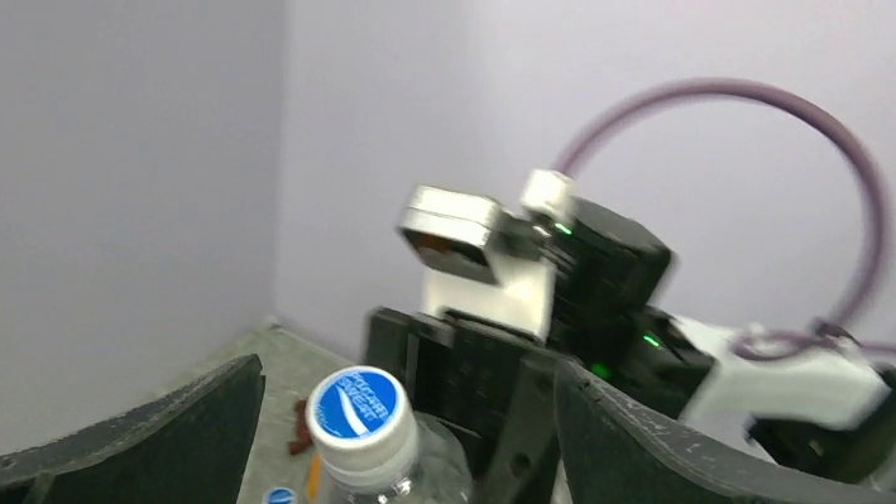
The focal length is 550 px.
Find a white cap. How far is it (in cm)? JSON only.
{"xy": [358, 413], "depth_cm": 15.8}
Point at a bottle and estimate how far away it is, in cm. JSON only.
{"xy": [396, 479], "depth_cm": 16.4}
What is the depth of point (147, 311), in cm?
78.9
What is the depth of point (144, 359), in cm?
82.2
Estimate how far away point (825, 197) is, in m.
0.638
